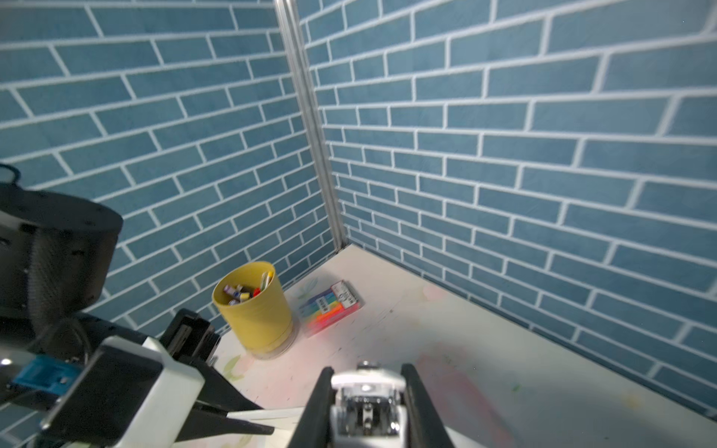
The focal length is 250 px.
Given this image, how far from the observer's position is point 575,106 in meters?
0.306

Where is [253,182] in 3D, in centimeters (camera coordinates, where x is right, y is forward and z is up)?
(-26.9, 62.1, 11.6)

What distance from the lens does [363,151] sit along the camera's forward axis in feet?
2.009

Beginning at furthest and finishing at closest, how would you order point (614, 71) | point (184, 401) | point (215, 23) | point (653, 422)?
1. point (215, 23)
2. point (653, 422)
3. point (614, 71)
4. point (184, 401)

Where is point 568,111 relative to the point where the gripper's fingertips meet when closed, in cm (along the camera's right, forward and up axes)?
(25.6, 21.7, 19.0)

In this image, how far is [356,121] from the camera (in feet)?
1.906

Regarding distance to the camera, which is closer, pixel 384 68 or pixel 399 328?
pixel 384 68

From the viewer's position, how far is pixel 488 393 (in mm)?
412

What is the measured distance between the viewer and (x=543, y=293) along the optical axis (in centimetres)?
45.2

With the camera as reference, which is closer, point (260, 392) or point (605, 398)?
point (605, 398)

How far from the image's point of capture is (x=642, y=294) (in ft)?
1.137

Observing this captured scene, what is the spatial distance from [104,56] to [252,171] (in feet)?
0.934

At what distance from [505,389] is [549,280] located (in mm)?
186

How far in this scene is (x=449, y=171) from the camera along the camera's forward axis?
1.551 ft

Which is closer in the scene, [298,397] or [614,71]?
[614,71]

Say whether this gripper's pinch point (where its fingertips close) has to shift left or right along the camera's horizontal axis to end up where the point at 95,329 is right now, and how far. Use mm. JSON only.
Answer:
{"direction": "left", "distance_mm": 178}

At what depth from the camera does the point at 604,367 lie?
1.401 ft

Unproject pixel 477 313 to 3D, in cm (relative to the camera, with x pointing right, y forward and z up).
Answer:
(24.7, 53.9, -16.1)

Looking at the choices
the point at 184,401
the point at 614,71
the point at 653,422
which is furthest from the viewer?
the point at 653,422

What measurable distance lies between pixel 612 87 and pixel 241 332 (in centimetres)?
63.3

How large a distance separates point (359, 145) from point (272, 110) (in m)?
0.224

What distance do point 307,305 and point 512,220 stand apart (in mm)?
484

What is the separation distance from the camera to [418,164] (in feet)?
1.689

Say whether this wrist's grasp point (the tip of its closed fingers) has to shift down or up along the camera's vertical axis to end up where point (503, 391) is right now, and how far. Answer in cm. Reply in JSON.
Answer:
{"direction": "down", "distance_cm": 19.1}

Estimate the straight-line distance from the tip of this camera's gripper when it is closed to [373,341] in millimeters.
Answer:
458

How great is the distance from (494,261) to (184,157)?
0.652 meters

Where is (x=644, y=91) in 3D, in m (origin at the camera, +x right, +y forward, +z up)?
(0.294, 0.262, 0.137)
